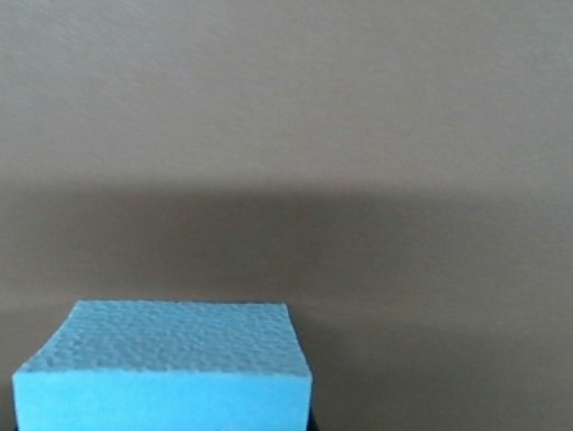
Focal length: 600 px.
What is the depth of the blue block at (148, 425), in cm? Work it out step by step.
Physical size ≈ 5.7 cm
Edges: (19, 425), (305, 425)
Apparent size = 305 - 19 = 286 px
Distance from the camera = focal length × physical size / apparent size = 600 × 5.7 / 286 = 12.0 cm
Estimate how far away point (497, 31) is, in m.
0.163
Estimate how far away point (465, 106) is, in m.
0.165
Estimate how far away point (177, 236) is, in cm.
16.6
